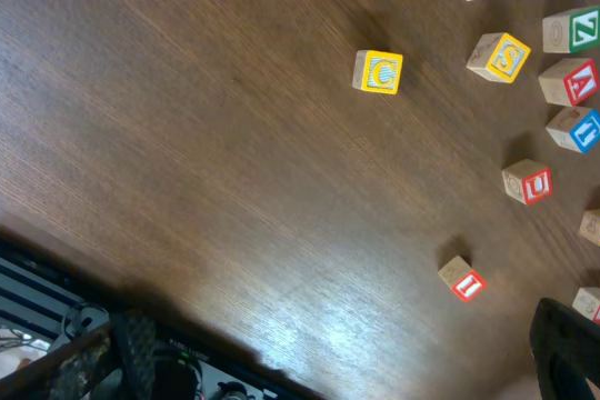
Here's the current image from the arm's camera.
<question>What's the forward offset of the block at (500,55) from the fingertips along the tool axis?</question>
<answer>0.243 metres</answer>
<question>Check the distance from my fingertips to the cube at (527,176).</question>
<answer>0.313 metres</answer>
<question>Is it a move to the right to line the TCP up with the block at (500,55)?</question>
<answer>Yep</answer>
<question>vertical offset of the block at (500,55) from the tool axis in the gripper's own frame?</question>
<answer>Up 0.051 metres</answer>
